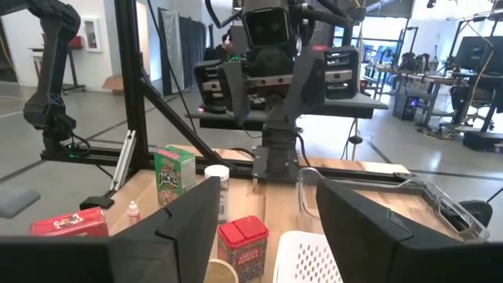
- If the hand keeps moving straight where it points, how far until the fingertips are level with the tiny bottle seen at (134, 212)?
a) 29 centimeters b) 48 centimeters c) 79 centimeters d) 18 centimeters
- a) 29 centimeters
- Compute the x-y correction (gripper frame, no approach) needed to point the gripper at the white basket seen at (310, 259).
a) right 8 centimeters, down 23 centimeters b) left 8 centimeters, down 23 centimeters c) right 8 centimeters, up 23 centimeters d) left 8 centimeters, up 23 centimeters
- a) right 8 centimeters, down 23 centimeters
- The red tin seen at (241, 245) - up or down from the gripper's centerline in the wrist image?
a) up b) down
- b) down
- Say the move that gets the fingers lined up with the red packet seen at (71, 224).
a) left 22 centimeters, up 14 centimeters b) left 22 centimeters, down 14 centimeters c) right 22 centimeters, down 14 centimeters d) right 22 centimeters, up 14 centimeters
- b) left 22 centimeters, down 14 centimeters
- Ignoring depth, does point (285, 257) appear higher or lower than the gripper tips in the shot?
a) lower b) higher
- a) lower
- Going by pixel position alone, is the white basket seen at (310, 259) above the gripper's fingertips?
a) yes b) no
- b) no
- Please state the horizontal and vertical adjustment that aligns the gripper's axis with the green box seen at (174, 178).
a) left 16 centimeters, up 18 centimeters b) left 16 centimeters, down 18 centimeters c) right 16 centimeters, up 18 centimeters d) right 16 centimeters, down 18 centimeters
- b) left 16 centimeters, down 18 centimeters
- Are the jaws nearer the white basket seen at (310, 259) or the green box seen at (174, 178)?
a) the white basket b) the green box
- a) the white basket
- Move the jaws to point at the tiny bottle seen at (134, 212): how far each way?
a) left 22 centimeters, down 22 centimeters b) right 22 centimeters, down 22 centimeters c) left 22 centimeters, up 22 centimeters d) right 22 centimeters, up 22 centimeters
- a) left 22 centimeters, down 22 centimeters
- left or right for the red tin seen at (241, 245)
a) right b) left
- b) left
